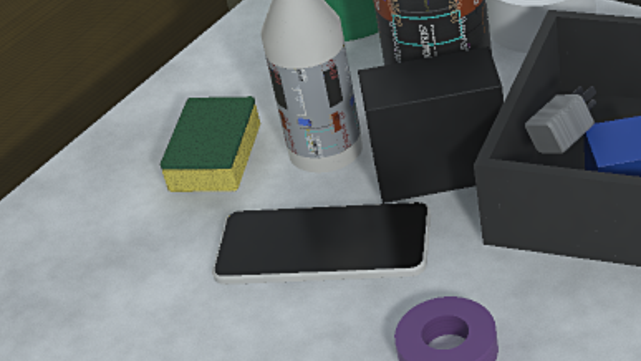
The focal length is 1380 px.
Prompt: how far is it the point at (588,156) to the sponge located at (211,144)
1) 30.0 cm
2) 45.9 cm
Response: 1

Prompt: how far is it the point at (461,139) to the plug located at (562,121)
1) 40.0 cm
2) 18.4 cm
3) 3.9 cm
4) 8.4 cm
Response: 4

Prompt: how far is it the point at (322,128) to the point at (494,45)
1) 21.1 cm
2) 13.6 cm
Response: 1

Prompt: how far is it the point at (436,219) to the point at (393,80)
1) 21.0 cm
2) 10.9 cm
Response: 2

